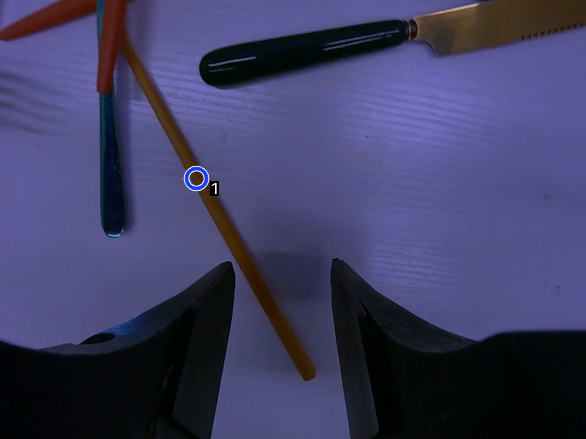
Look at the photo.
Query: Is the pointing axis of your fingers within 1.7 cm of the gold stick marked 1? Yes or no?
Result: No
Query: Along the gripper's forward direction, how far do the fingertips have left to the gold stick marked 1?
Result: Approx. 4 cm
